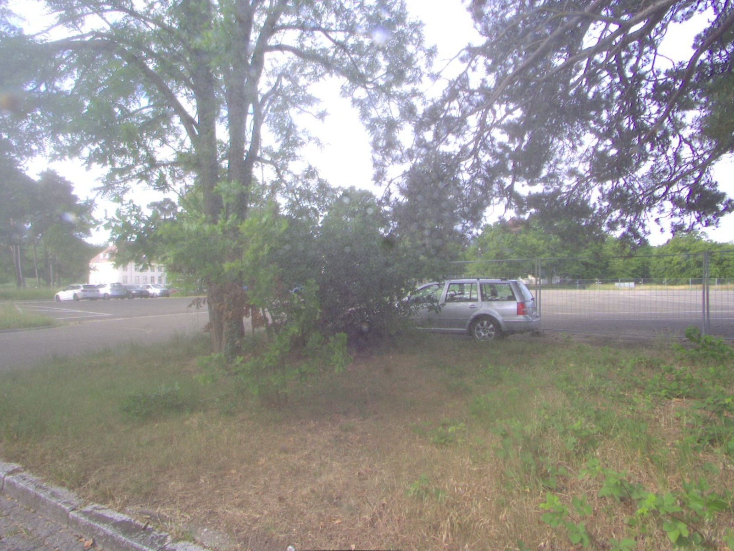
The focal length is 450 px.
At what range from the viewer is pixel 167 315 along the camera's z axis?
20.4 m

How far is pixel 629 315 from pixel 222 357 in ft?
58.7

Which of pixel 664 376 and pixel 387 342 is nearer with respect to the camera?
pixel 664 376

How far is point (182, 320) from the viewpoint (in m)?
17.6

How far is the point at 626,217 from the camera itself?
1114 centimetres

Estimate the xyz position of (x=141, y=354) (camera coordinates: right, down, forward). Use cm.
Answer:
(-392, 132, 767)

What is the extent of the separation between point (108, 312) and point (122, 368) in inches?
677

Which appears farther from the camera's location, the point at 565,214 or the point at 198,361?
the point at 565,214

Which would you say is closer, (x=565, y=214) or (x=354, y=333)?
(x=354, y=333)

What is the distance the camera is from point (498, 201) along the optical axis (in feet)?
25.6

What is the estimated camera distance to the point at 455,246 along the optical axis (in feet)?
24.8

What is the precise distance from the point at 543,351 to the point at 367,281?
155 inches

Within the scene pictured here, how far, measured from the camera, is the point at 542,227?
1256cm

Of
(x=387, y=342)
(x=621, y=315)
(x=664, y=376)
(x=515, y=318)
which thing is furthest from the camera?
(x=621, y=315)

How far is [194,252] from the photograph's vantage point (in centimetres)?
361

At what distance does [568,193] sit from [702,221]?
9.59 ft

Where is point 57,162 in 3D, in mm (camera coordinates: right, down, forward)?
(-2590, -911, 3692)

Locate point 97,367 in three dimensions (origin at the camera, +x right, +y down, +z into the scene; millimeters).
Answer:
(-4044, 1331, 6602)

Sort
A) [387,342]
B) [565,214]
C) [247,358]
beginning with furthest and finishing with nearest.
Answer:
[565,214] → [387,342] → [247,358]

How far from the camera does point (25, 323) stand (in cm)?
1507

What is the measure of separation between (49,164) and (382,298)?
4.68 meters

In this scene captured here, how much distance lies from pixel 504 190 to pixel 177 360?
5939 millimetres

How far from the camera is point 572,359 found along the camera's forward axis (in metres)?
6.56
